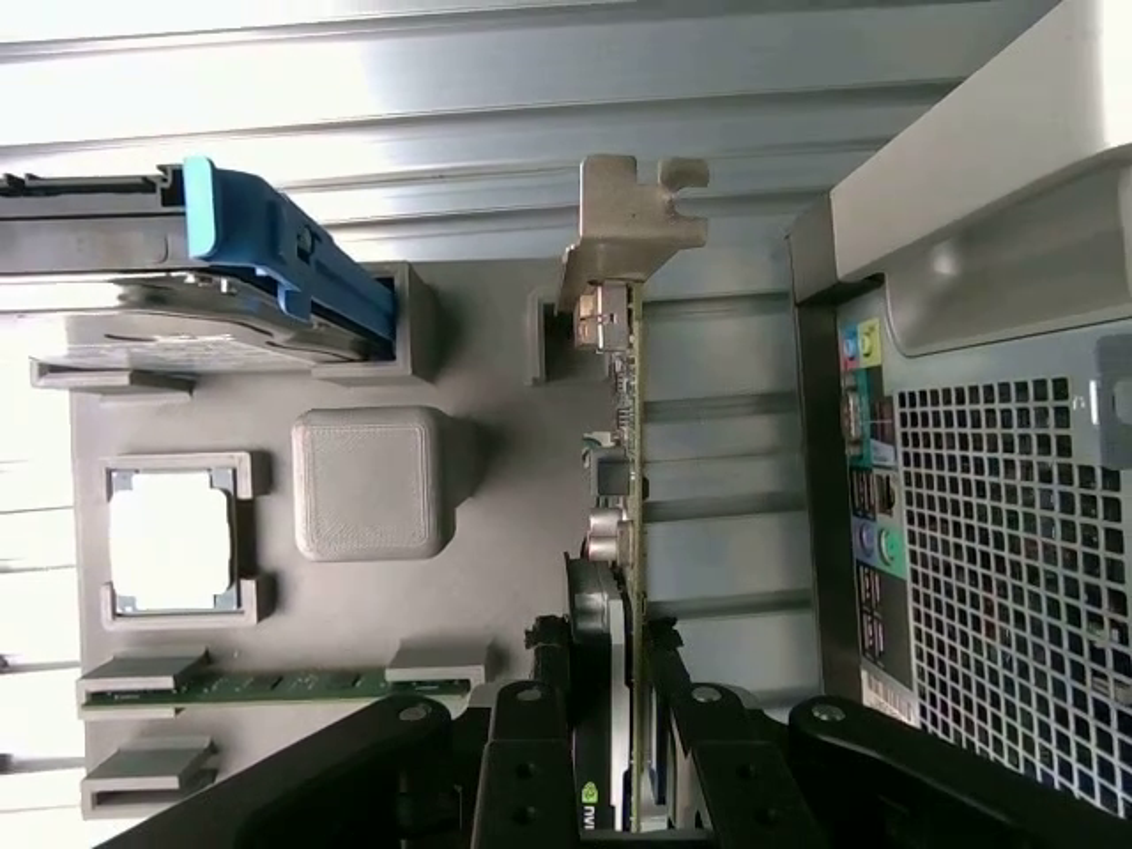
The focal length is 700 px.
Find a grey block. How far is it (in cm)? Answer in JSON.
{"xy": [382, 473], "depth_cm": 13.0}
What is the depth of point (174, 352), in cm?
19.2
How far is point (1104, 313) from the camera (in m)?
0.131
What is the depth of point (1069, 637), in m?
0.153
